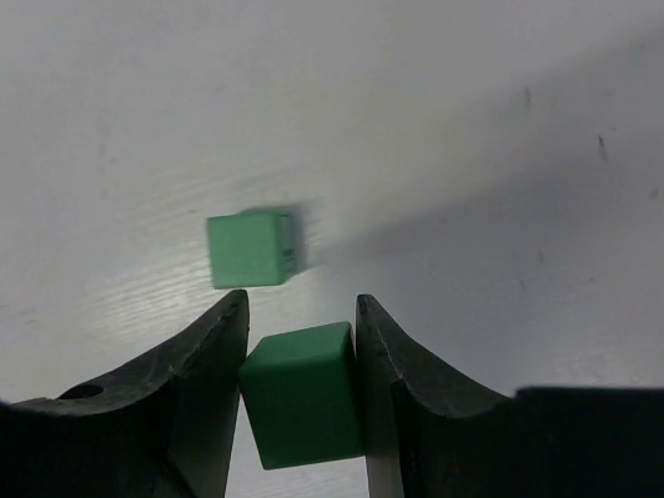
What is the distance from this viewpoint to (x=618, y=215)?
0.676ft

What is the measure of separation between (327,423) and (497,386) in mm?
117

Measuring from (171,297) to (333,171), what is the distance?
0.316 feet

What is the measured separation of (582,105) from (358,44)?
9.8cm

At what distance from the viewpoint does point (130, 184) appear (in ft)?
0.747

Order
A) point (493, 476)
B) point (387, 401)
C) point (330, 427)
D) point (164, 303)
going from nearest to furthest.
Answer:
point (493, 476), point (387, 401), point (330, 427), point (164, 303)

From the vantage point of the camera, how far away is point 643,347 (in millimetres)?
209

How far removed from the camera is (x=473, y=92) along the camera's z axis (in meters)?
0.209

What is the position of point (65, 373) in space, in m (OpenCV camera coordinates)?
(-0.132, 0.062, 0.238)

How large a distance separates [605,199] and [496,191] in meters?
0.045

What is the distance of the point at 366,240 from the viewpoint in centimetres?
21.8

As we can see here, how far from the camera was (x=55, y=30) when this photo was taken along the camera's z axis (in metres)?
0.226

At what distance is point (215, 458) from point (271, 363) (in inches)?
1.15

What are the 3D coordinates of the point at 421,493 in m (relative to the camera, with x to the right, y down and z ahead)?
(0.011, 0.031, 0.062)

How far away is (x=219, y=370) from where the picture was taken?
106mm

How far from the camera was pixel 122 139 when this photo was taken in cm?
22.6

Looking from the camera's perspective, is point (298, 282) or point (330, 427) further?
point (298, 282)

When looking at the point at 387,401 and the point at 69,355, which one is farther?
the point at 69,355

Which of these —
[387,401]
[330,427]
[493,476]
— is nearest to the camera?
[493,476]

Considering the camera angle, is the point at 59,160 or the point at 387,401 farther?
the point at 59,160

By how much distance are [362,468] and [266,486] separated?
4.7 centimetres

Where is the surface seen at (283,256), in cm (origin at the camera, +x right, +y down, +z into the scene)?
(-2.0, 0.3, 19.9)

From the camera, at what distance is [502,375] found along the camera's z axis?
21.6 centimetres
